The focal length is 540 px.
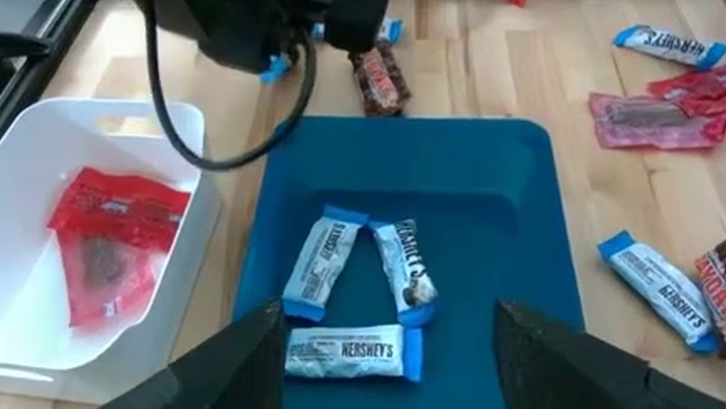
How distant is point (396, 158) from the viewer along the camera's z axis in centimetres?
39.8

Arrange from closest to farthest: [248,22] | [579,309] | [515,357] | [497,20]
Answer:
[515,357] → [579,309] → [248,22] → [497,20]

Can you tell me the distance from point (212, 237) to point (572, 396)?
35.5 centimetres

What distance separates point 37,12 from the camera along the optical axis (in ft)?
7.289

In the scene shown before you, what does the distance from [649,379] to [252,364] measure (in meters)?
0.055

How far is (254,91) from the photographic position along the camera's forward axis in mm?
505

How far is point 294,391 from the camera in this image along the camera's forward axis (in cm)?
32.6

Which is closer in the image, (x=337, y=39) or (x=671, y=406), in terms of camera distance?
(x=671, y=406)

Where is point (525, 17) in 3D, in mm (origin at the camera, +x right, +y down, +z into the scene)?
(163, -188, 560)

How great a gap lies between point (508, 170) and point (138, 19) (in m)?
0.434

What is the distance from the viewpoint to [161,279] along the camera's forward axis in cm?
31.4

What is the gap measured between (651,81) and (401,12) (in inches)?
9.74

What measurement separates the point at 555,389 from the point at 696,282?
1.130 ft

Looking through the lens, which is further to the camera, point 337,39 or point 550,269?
point 337,39

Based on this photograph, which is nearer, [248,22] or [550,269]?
[550,269]

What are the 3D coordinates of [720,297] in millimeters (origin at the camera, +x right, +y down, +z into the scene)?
(214, 56, 330)

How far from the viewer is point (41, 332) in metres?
0.349

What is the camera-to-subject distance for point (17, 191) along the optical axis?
14.36 inches

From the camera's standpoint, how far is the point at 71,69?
535mm

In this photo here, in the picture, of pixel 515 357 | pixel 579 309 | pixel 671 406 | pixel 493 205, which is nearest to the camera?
pixel 671 406

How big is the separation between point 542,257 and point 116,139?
31.5cm

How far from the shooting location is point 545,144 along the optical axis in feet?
1.186

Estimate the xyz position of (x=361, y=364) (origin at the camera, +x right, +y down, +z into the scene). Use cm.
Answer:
(-0.1, 9.4, 31.6)
